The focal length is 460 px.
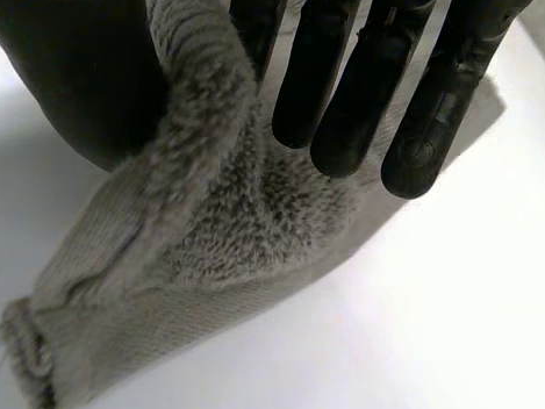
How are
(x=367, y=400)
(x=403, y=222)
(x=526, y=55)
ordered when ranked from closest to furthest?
(x=367, y=400) < (x=403, y=222) < (x=526, y=55)

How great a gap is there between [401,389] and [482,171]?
18.8cm

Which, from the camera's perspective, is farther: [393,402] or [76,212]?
[393,402]

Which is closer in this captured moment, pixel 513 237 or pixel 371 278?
pixel 371 278

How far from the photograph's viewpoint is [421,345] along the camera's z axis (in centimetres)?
20.3

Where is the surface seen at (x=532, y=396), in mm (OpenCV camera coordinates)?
(135, 100, 240)

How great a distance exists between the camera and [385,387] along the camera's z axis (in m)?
0.180

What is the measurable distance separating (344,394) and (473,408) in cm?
7.9

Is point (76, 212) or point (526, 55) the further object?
point (526, 55)

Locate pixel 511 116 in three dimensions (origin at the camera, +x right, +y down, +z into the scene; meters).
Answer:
(0.211, -0.078, 0.401)

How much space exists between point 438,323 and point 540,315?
0.355 ft

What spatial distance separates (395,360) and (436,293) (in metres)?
0.051

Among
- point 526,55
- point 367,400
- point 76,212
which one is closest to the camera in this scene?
point 76,212

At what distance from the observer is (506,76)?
44.1cm

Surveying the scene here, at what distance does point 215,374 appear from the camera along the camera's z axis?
0.141m

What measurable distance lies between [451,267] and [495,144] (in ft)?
0.506

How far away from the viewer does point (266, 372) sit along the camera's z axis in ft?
0.498

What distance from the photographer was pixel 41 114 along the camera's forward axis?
0.141m

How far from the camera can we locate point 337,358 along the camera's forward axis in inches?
6.76

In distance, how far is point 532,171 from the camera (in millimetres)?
377

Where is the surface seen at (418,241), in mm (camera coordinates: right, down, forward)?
(75, 19, 234)

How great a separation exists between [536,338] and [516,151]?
0.166 meters

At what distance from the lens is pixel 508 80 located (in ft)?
1.446
